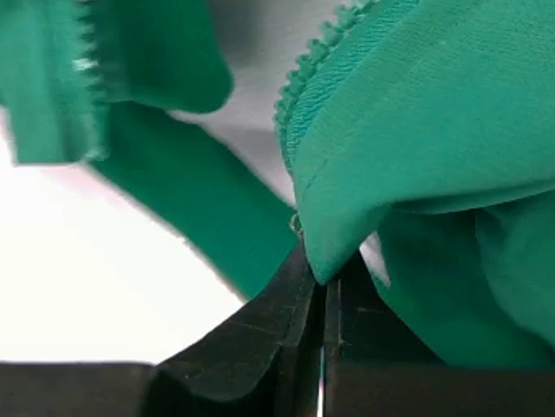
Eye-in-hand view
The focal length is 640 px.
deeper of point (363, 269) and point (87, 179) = point (87, 179)
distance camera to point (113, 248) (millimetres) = 252
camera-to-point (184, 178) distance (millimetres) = 221
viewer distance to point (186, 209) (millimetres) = 222
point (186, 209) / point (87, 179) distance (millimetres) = 54
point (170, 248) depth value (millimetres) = 237
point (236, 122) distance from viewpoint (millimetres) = 215
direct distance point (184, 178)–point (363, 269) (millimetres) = 113
